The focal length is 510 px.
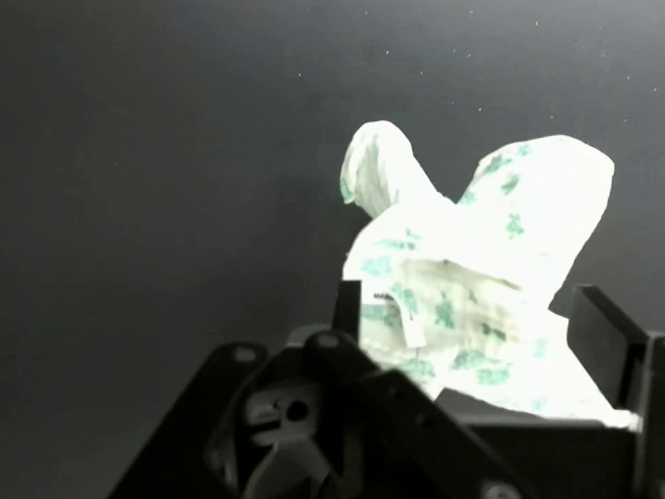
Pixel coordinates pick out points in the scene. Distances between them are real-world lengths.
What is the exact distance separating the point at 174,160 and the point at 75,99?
0.075 meters

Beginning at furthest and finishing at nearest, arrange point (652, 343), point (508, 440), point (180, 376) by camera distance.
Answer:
point (180, 376), point (652, 343), point (508, 440)

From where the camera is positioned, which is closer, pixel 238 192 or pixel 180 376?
pixel 238 192

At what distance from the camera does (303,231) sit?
408mm

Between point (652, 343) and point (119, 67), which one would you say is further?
point (119, 67)

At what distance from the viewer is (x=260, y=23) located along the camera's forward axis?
0.361 m

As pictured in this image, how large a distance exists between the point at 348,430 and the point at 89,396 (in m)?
0.412

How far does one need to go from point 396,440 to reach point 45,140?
0.383 meters

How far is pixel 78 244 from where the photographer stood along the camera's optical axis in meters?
0.405

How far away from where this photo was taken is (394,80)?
14.73 inches

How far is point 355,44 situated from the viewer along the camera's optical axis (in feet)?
1.201

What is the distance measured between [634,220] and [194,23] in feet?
1.243

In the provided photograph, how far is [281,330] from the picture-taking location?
0.434 metres

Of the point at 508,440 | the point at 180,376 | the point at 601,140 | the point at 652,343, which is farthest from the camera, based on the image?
the point at 180,376

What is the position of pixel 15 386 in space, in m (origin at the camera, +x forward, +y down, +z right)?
(0.441, 0.112, -0.258)

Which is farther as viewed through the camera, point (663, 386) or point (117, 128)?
point (117, 128)

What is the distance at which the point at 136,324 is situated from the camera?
1.402 ft

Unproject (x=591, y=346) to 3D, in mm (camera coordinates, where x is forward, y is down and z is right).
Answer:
(143, 28, 76)

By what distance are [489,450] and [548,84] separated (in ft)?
1.213

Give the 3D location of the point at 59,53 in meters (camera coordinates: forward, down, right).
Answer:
(0.364, -0.133, -0.184)

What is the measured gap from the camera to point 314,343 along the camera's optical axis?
0.120 meters

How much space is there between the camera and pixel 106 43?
0.362m

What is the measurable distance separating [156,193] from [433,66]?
0.227 meters
